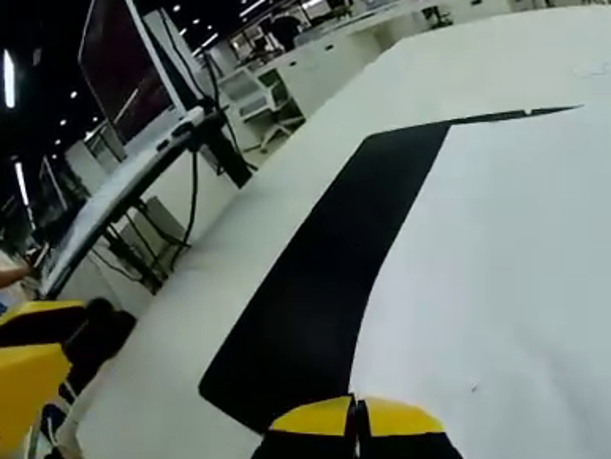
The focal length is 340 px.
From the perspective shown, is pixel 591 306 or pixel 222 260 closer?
pixel 591 306

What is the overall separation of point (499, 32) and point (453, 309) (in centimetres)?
66.6

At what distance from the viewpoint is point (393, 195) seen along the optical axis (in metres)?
0.260

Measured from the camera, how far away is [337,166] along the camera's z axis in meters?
0.360

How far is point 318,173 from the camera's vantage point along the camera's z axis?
1.218 feet

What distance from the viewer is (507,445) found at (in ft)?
0.285

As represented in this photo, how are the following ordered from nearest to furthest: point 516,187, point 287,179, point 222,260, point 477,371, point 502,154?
point 477,371 → point 516,187 → point 502,154 → point 222,260 → point 287,179

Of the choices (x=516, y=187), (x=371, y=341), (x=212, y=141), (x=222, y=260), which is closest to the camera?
(x=371, y=341)

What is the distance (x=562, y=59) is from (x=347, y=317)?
0.436 m

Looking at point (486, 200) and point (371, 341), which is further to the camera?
point (486, 200)

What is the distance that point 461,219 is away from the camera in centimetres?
19.5

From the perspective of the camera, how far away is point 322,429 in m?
0.080

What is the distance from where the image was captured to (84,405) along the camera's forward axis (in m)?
0.292

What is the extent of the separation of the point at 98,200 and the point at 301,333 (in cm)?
35.8

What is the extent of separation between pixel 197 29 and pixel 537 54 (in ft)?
19.190

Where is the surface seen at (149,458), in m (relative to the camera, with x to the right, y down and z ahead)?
(-0.122, 0.161, 0.183)

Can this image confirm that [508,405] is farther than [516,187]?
No

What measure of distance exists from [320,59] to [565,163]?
252.3 centimetres

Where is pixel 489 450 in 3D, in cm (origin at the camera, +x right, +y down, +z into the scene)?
(6.6, 8.2, 9.0)

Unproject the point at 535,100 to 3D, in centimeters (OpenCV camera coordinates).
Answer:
(22.3, -13.7, 25.9)

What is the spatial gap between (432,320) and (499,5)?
2.227 meters

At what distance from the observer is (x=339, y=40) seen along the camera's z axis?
2.246 meters

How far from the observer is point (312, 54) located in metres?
2.411
